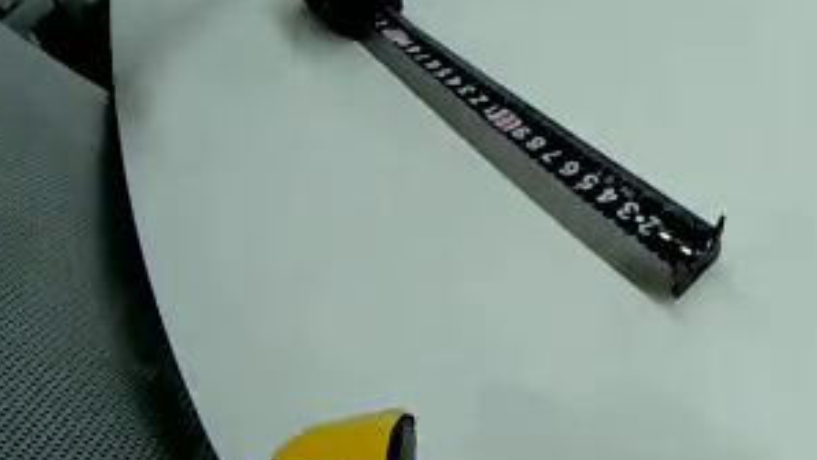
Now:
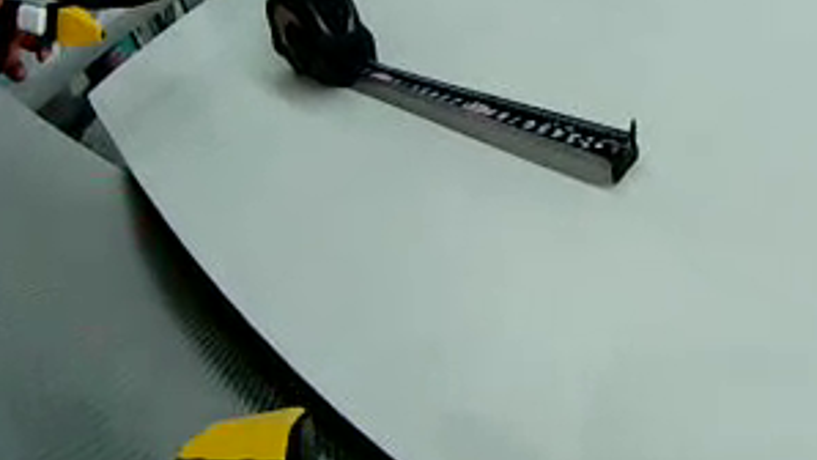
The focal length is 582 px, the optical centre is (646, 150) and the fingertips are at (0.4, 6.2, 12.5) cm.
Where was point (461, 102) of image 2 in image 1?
[487, 104]
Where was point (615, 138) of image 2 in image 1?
[691, 228]
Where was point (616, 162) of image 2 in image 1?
[682, 265]
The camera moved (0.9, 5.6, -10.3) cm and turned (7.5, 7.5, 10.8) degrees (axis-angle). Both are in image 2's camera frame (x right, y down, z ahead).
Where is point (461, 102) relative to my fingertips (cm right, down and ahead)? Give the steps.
In image 1: (487, 104)
Lens distortion: small
With the camera's turn undone = (487, 104) rotated by (-7.5, -7.5, -10.8) degrees = (403, 219)
Shift in y = 219 − 102 = 117 px
Pixels from centre = 219 − 150 = 69 px
Depth = (focal length × move down − pixels from centre × move ahead) / shift = (582 × 5.6 − 69 × (-10.3)) / 117 = (3259.2 − (-710.7)) / 117 = 3969.9 / 117 = 33.9 cm
Right of the camera ≈ -11.2 cm
Down from the camera ≈ -2.9 cm
From the fingertips = (right, down, depth) − fingertips = (-11.2, -2.9, 33.9) − (0.4, 6.2, 12.5) = (-11.6, -9.1, 21.4) cm
Between the fingers? no
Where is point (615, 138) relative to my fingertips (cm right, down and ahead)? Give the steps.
In image 1: (691, 228)
Lens distortion: small
With the camera's turn undone = (691, 228) rotated by (-7.5, -7.5, -10.8) degrees = (637, 304)
Shift in y = 304 − 138 = 166 px
Pixels from centre = 304 − 150 = 154 px
Depth = (focal length × move down − pixels from centre × move ahead) / shift = (582 × 5.6 − 154 × (-10.3)) / 166 = (3259.2 − (-1586.2)) / 166 = 4845.4 / 166 = 29.2 cm
Right of the camera = (x − centre x) × depth / focal length = (615 − 646) × 29.2 / 582 = -1.6 cm
Down from the camera = (y − centre y) × depth / focal length = (138 − 150) × 29.2 / 582 = -0.6 cm
From the fingertips = (right, down, depth) − fingertips = (-1.6, -0.6, 29.2) − (0.4, 6.2, 12.5) = (-2.0, -6.8, 16.7) cm
Between the fingers? no
